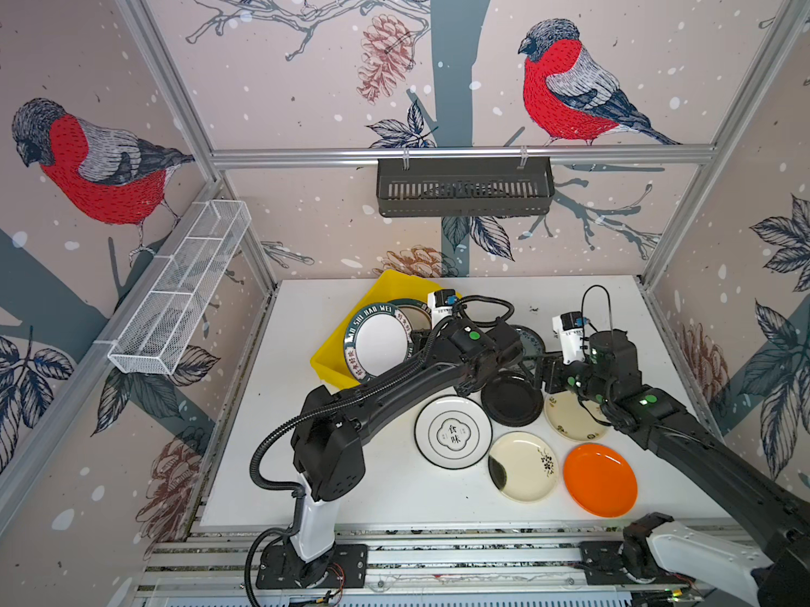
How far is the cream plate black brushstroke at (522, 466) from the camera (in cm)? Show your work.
Edges: (491, 481), (553, 450)
Physical size ≈ 15.8 cm
Size in pixels = √((553 − 491)² + (481 − 450)²) = 69 px
Focal length ≈ 400 px
Distance from the camera = focal length × physical size / size in pixels = 400 × 15.8 / 69 = 91.6 cm
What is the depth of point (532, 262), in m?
1.246
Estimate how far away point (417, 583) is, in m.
0.735
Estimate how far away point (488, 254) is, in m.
1.237
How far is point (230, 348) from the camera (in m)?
1.148
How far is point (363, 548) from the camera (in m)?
0.759
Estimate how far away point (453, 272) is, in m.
1.282
